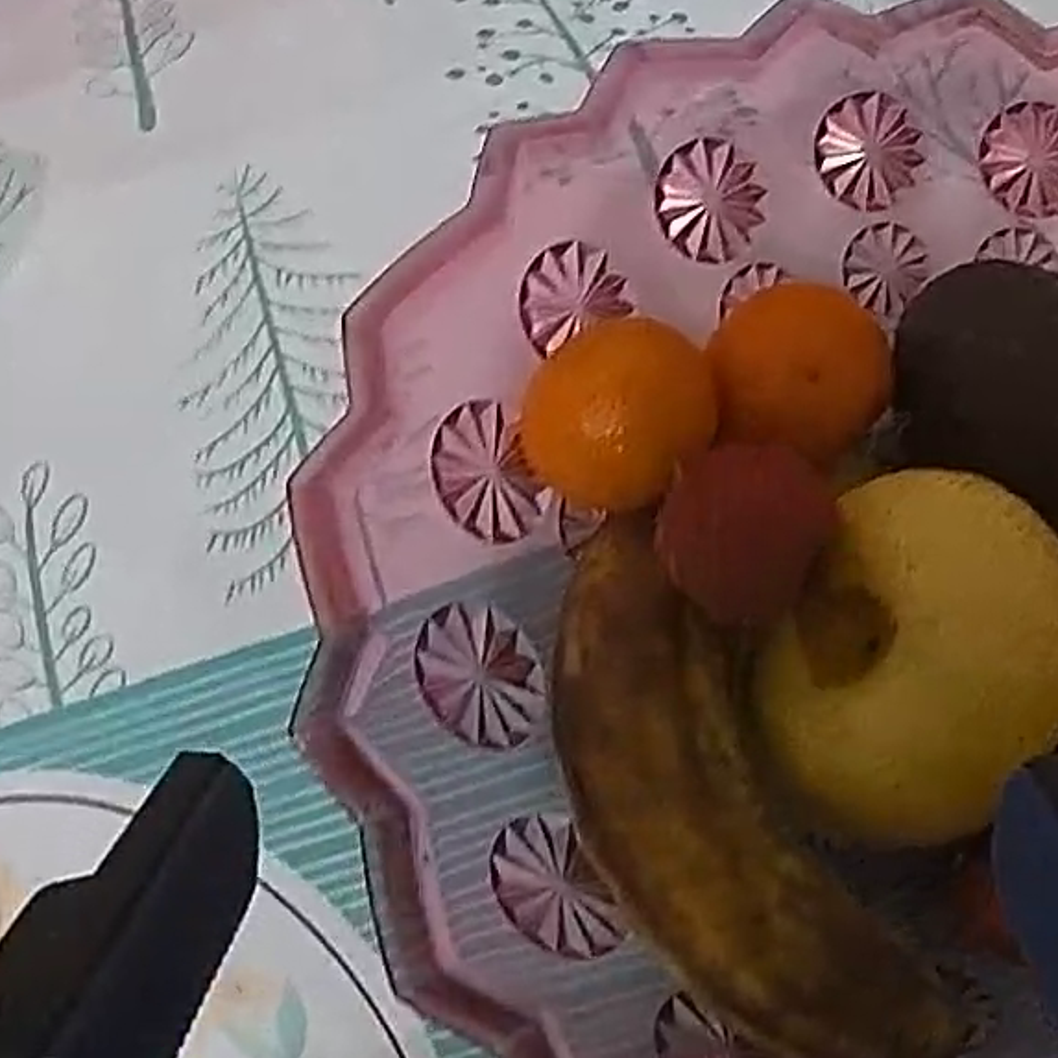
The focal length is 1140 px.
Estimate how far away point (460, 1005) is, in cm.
16.1
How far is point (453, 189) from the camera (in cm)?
31.8
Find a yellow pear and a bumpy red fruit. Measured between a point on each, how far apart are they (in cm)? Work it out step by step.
Yellow pear: pixel (925, 665), depth ≈ 18.7 cm
Bumpy red fruit: pixel (745, 527), depth ≈ 19.3 cm
Gap in the image plane ≈ 3.9 cm
Depth gap = 19.3 − 18.7 = 0.6 cm
Straight-line distance = √(gap in the image plane² + depth gap²) = √(3.9² + 0.6²) = 3.9 cm
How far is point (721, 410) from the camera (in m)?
0.228
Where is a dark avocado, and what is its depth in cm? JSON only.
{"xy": [1027, 388], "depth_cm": 22.3}
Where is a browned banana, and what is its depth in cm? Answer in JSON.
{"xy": [732, 887], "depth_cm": 17.4}
